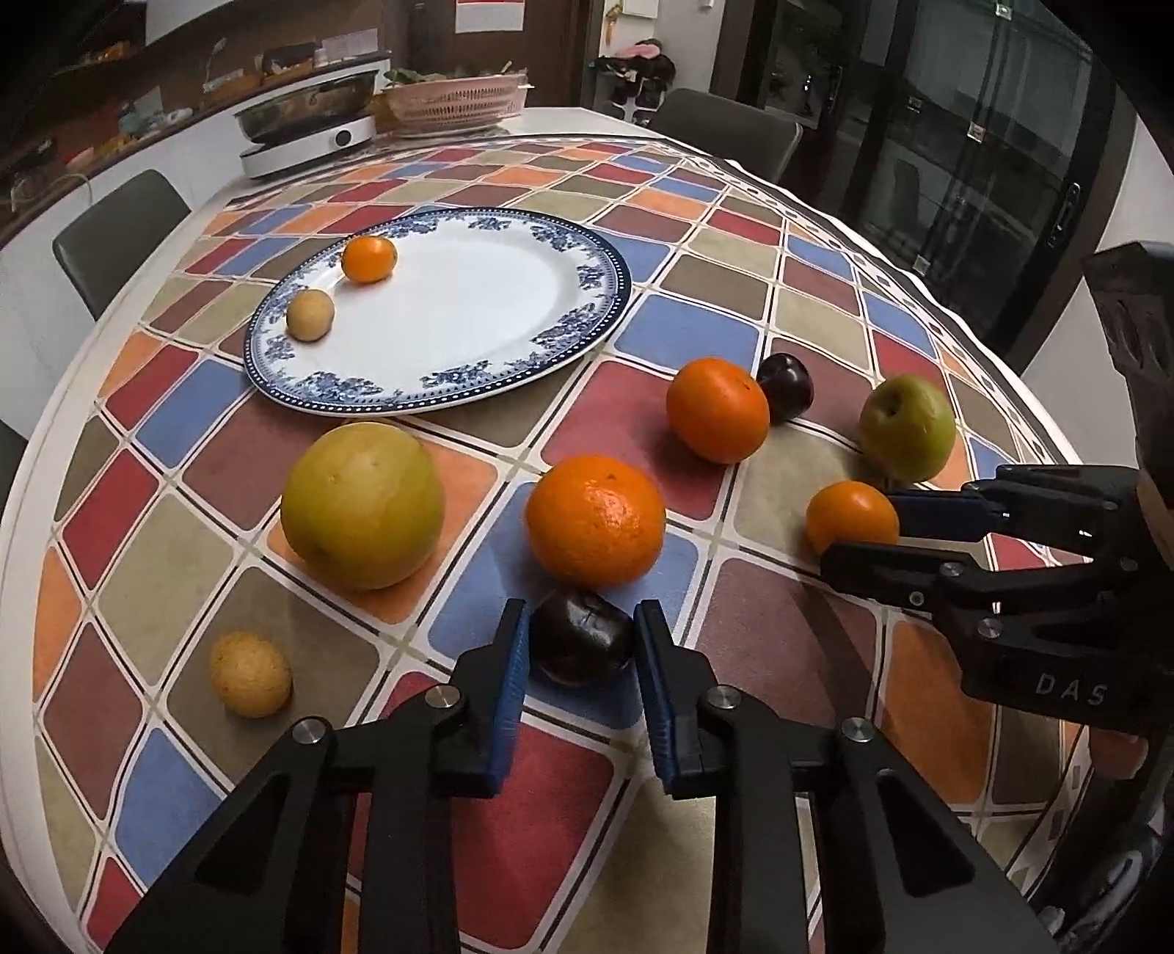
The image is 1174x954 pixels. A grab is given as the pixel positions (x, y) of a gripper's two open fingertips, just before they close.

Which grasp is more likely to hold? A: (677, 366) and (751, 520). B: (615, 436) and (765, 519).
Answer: A

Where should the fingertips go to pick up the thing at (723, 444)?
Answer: [[636, 402], [779, 467]]

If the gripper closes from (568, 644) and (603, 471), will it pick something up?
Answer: Yes

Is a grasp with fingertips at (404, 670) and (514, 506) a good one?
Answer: No

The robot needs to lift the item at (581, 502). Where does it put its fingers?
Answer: [[495, 525], [688, 566]]

